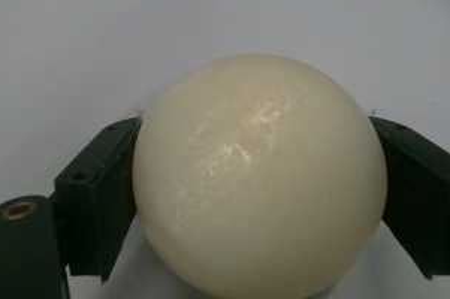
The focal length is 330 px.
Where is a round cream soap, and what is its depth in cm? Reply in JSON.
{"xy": [259, 171], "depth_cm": 7.0}
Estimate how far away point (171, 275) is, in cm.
10.1
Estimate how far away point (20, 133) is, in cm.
12.0
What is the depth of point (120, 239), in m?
0.078
